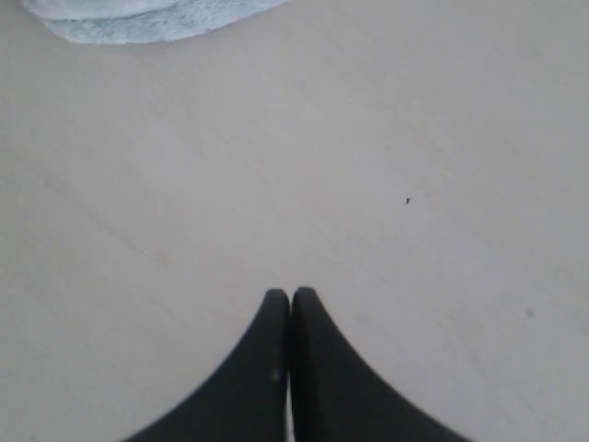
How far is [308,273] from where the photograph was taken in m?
0.212

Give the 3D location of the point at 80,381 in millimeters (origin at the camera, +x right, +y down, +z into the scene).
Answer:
(-105, 89, 227)

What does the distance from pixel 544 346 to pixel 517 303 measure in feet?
0.071

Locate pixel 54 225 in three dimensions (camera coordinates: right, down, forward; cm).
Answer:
(-11.7, 1.1, 22.6)

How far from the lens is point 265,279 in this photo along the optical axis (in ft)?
0.704

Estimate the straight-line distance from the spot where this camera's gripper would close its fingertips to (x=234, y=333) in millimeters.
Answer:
105

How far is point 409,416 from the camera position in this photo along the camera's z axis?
6.5cm

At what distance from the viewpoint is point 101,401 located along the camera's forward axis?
0.743ft

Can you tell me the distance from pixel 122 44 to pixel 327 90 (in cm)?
10.2

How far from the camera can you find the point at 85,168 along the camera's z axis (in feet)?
0.736

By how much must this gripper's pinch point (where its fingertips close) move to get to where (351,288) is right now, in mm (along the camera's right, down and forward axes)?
(28, 8, 90)

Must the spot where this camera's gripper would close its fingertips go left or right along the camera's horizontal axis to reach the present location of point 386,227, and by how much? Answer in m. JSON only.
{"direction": "right", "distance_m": 0.043}

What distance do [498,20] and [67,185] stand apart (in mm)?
216

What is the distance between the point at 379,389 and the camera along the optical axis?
0.073m

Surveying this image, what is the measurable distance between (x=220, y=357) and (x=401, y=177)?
122 mm

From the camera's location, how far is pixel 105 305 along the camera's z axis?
8.83 inches

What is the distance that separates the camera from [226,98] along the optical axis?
21.7 centimetres

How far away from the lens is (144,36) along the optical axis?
22.1cm

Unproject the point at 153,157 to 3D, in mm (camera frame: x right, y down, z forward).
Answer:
(-68, -22, 221)

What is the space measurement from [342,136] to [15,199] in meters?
0.164

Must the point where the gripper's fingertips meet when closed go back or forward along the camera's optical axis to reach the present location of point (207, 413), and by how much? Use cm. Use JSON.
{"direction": "back", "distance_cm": 5.5}

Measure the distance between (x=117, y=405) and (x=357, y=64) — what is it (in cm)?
20.1
